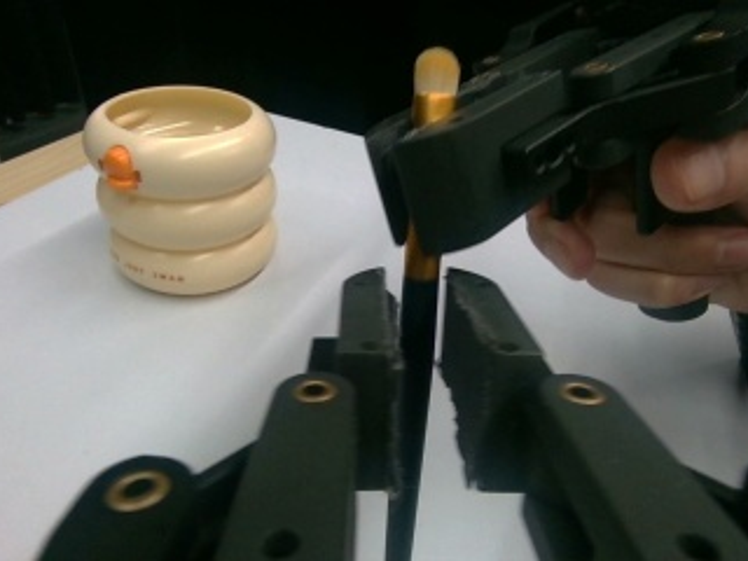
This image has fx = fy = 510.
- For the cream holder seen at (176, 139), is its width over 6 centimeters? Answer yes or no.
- yes
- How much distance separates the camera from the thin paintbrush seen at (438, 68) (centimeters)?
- 9.3 centimeters
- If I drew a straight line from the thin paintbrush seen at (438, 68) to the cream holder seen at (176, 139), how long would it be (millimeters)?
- 190 millimeters
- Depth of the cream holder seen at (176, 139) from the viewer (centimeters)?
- 24.7 centimeters
